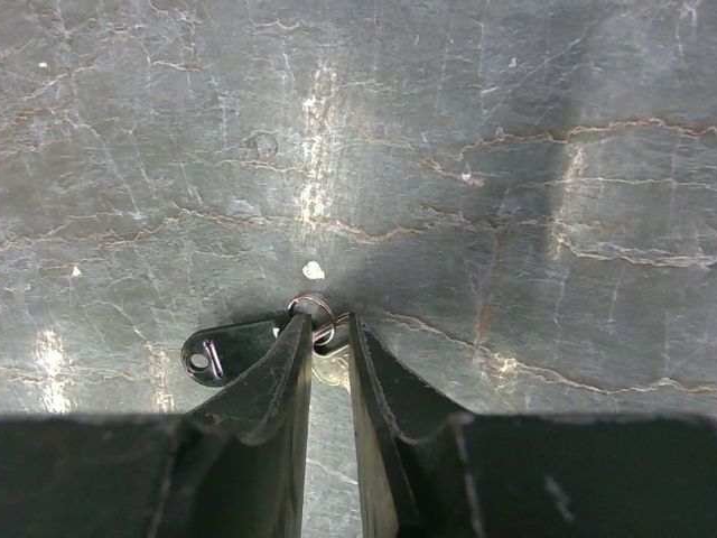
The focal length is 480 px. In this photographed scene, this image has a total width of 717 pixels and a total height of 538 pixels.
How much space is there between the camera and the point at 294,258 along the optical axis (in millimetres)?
153

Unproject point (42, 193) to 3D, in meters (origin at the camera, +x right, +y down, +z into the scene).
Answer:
(-0.116, -0.028, 0.171)

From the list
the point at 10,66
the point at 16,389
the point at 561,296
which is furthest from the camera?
the point at 16,389

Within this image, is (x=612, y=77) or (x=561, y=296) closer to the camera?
(x=612, y=77)

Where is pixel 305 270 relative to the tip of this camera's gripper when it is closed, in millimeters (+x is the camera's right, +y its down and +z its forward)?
(-8, -17, 4)

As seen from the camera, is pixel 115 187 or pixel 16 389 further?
pixel 16 389

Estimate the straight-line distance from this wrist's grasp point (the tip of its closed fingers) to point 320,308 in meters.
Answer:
0.010

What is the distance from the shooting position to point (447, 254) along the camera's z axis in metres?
0.139

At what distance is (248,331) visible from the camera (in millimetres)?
159

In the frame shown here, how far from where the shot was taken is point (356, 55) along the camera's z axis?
128mm

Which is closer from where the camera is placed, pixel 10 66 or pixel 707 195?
pixel 707 195

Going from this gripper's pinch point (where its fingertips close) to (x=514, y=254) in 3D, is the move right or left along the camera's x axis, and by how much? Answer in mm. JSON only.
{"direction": "right", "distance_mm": 52}

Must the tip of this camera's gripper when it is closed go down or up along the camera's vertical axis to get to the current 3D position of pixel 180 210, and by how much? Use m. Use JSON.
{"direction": "up", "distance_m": 0.038}

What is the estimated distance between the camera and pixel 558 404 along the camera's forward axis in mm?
146

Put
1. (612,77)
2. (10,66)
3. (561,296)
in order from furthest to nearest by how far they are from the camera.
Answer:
(10,66) → (561,296) → (612,77)

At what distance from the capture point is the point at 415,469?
0.048m

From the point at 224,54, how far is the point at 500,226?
0.301ft

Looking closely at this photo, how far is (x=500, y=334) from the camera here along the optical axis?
0.470ft

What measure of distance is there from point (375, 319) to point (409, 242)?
2.8 cm

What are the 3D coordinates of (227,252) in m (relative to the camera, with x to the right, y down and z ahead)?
(-0.043, -0.005, 0.159)

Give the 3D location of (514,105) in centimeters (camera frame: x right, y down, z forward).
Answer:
(3.9, -4.1, 12.2)

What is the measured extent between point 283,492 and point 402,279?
0.086m

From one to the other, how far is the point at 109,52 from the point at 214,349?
3.93 inches

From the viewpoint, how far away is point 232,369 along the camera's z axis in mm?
160

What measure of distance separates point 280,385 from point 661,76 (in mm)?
109

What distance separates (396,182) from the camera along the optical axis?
0.447 ft

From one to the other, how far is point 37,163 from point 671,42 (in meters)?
0.194
